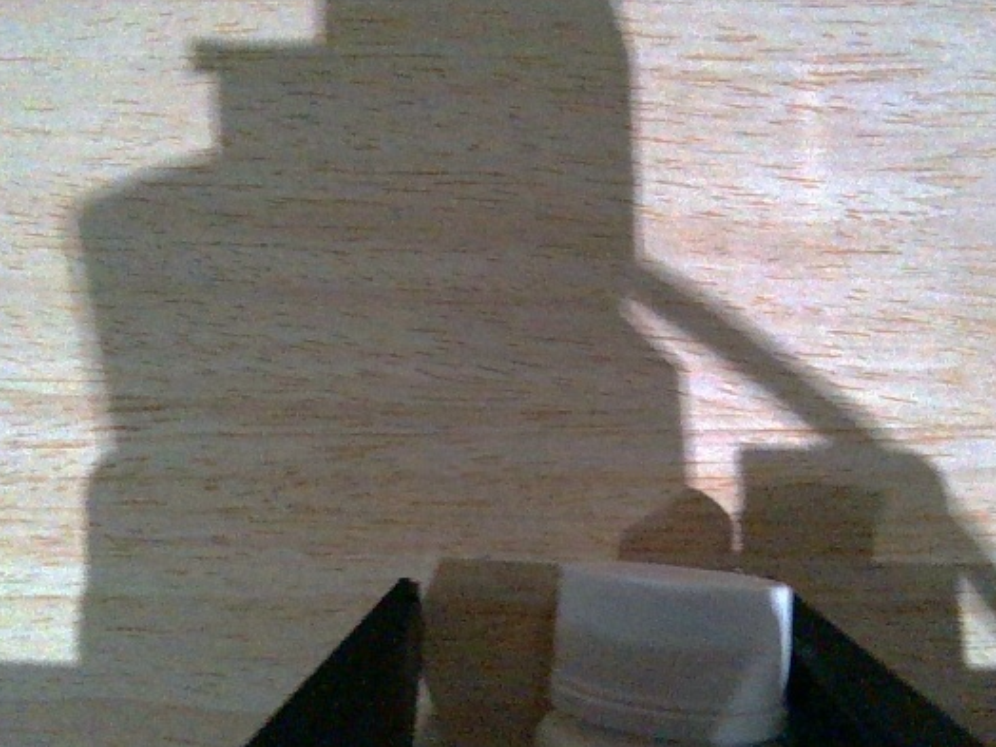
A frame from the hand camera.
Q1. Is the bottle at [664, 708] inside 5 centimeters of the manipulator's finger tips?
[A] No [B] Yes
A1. [B] Yes

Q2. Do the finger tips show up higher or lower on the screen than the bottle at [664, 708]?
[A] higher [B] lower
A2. [A] higher

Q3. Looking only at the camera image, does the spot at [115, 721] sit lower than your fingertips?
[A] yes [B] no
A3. [A] yes

